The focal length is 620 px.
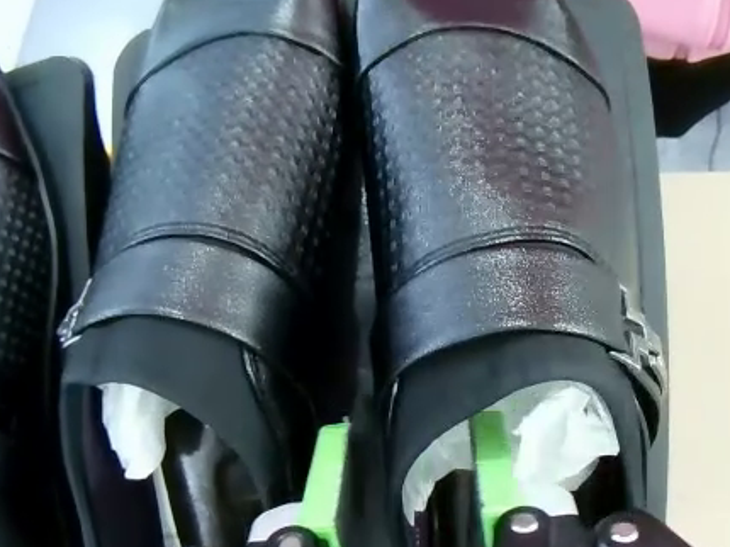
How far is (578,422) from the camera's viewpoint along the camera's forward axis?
12.3cm

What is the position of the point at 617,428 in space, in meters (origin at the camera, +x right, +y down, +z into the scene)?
(0.054, 0.034, 0.122)

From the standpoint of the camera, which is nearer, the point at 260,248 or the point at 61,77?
the point at 260,248

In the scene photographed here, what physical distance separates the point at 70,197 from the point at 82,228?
0.014m

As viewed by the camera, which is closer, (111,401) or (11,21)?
(111,401)

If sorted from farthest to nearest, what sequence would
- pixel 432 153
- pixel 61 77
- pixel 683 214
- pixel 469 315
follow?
pixel 683 214, pixel 61 77, pixel 432 153, pixel 469 315

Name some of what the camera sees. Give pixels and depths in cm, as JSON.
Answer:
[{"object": "stand", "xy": [632, 119], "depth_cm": 20.8}, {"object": "shoes", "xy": [496, 189], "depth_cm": 13.8}]

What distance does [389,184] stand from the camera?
155 millimetres

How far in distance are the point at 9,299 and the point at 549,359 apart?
7.49 inches

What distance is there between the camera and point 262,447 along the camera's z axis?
139 millimetres

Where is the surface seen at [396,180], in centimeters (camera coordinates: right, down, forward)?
(0.8, -2.3, 15.2)

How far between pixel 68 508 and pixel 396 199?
0.186 m

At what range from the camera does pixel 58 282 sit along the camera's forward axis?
0.229m

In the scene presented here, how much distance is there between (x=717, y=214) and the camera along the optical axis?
0.300 metres

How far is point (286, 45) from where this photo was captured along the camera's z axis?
18.6 centimetres

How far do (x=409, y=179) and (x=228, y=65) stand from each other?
7.6 cm

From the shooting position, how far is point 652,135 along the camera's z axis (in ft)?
0.682

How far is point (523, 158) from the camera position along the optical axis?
14.1 cm
